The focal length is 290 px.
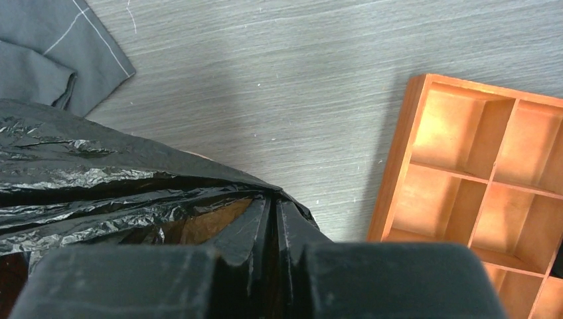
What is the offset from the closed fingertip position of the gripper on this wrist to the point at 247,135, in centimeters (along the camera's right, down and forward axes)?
(-3.2, -5.1, 18.9)

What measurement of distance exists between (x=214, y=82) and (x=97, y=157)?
0.23 m

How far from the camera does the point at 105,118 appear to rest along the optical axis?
346mm

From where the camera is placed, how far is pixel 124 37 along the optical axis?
12.94 inches

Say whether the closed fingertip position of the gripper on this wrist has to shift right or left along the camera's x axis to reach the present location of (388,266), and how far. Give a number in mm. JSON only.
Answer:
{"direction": "right", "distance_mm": 16}

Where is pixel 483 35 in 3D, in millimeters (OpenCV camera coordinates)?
(220, -136, 303)

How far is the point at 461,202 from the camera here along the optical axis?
321 millimetres

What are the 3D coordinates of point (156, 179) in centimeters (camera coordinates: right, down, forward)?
(-5.0, 0.7, 11.7)

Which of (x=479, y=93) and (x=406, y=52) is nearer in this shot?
(x=479, y=93)

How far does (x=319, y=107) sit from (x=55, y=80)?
306 millimetres

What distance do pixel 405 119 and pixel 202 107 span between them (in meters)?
0.23

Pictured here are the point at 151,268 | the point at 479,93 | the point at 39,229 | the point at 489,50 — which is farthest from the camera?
the point at 489,50

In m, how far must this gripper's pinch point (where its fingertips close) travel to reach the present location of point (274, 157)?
0.19

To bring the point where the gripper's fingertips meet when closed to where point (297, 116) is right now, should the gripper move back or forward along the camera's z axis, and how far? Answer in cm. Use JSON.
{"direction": "forward", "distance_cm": 18.1}

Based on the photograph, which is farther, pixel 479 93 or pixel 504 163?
pixel 504 163

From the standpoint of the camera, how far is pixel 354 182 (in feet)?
1.11

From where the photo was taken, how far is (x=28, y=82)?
0.32 m

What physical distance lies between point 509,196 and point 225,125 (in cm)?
33.8

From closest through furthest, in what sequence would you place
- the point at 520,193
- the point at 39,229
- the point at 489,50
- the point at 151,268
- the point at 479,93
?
1. the point at 151,268
2. the point at 39,229
3. the point at 479,93
4. the point at 489,50
5. the point at 520,193

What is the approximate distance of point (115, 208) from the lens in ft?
0.38

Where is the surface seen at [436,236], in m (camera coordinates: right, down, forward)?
(0.189, 0.088, 0.340)

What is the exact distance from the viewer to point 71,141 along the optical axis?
0.12 meters

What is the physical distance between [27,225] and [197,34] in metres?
0.28

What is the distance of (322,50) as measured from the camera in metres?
0.32

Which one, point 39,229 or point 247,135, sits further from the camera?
point 247,135

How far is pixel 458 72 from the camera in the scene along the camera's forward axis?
311 mm

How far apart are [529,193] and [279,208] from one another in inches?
13.96
